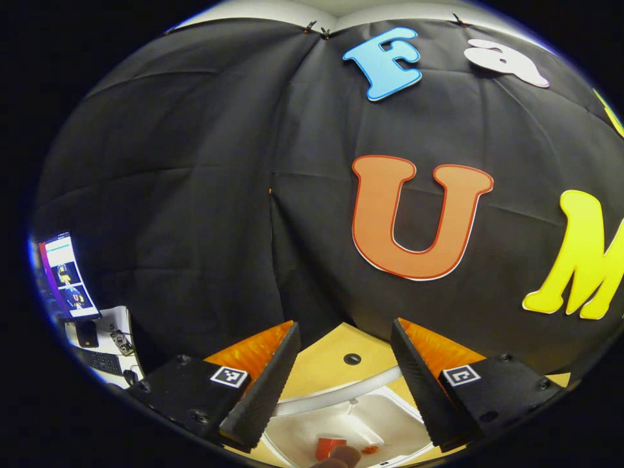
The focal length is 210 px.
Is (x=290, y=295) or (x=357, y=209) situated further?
(x=290, y=295)

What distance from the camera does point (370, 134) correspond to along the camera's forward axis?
41.4 cm

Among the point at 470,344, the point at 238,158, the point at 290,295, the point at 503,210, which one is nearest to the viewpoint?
the point at 503,210

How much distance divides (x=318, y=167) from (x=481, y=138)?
1.292ft

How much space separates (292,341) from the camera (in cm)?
12.5

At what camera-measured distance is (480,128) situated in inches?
10.08

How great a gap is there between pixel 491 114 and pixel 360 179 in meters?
0.349

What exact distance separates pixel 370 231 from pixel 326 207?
0.442ft

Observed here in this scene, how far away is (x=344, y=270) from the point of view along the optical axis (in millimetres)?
514

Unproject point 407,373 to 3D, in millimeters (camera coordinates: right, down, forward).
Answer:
(50, 92, 85)

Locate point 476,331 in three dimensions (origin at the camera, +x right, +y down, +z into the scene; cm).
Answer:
(35.3, 25.1, 30.3)

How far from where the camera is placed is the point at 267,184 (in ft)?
2.021

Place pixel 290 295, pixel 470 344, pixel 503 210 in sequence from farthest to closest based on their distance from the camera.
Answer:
pixel 290 295 > pixel 470 344 > pixel 503 210

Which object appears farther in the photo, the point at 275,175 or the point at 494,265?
the point at 275,175

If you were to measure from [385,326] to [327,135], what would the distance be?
59.2cm

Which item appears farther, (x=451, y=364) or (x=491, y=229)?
(x=491, y=229)

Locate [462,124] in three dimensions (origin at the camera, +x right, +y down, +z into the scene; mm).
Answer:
(285, -258, 280)

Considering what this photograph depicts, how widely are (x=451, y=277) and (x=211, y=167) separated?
67.0 cm

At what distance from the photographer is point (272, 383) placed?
7.9 cm

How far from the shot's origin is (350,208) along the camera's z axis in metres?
0.477

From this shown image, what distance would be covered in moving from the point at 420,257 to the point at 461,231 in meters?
0.105

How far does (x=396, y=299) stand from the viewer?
0.432 meters

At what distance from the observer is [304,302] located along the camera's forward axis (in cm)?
65.7
